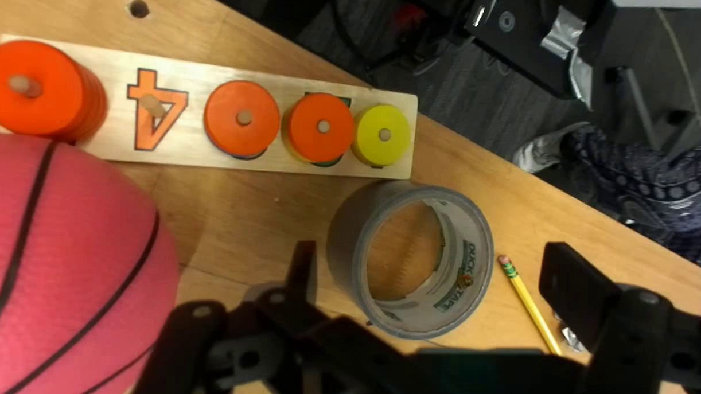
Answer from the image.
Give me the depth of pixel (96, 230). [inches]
~5.6 inches
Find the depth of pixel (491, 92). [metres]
~1.350 metres
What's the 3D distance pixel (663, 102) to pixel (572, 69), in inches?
~60.9 inches
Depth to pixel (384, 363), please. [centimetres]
~8.3 centimetres
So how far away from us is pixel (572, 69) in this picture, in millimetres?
~484 millimetres
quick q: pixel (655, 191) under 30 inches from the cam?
Nope
